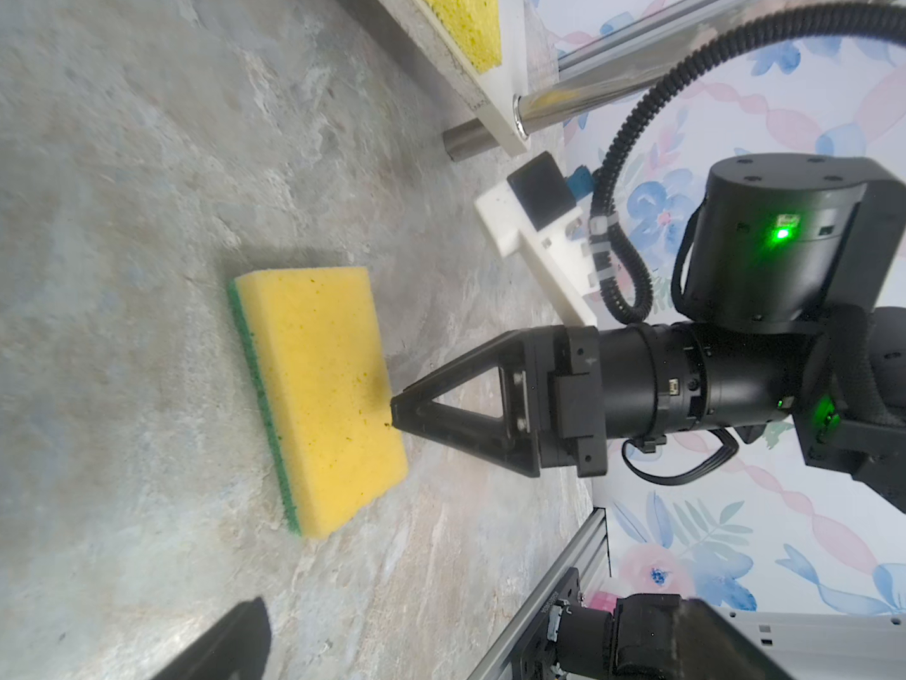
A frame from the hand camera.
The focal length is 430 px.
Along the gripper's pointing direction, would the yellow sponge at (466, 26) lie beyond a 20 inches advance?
No.
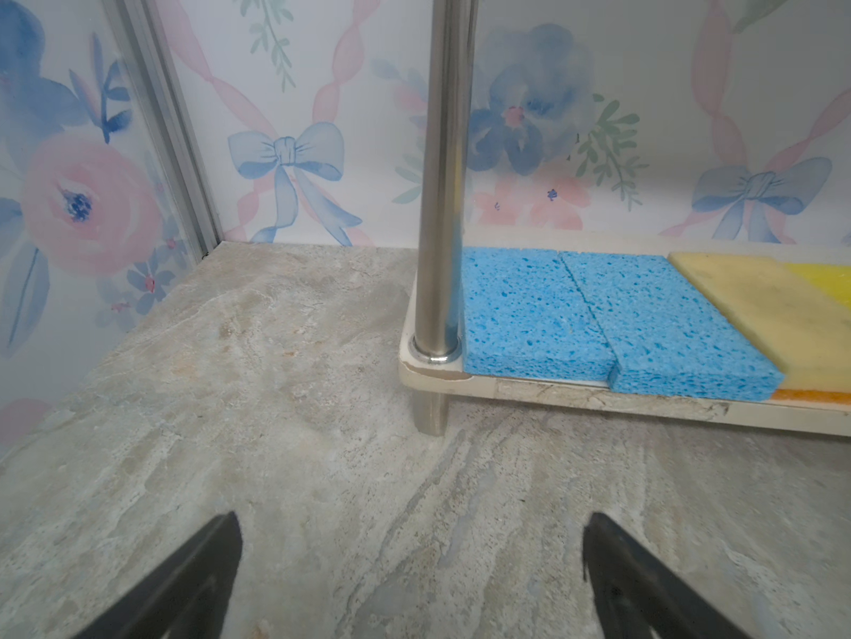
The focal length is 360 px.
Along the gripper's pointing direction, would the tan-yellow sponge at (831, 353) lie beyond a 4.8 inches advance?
No.
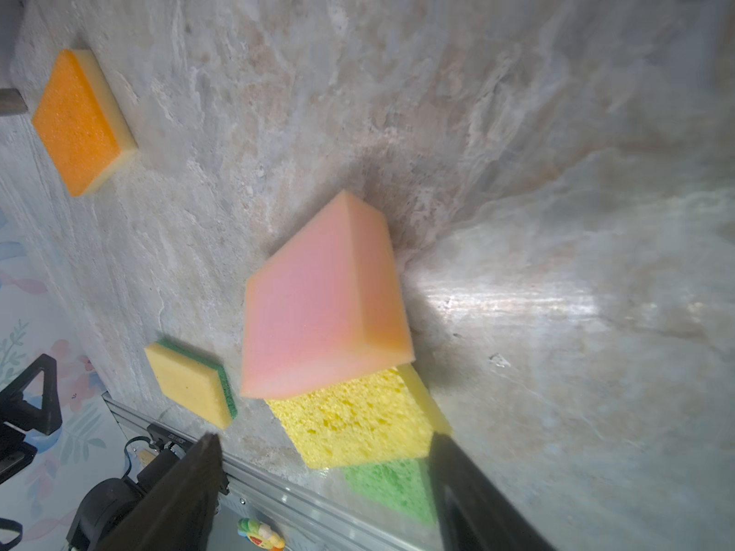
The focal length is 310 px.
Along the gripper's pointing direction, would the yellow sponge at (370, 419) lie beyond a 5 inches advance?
No.
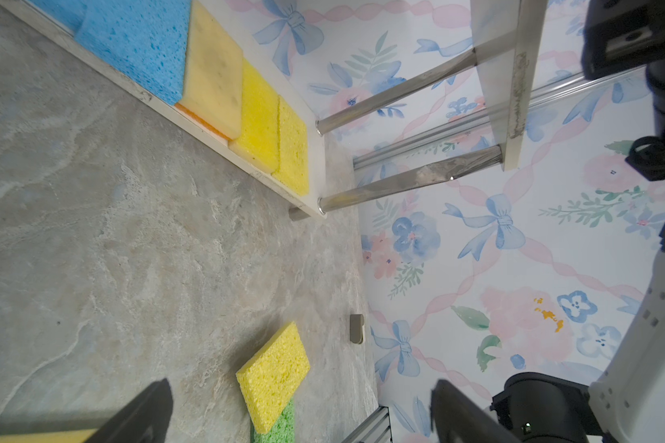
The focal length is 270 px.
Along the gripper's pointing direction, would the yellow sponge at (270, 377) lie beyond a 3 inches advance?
Yes.
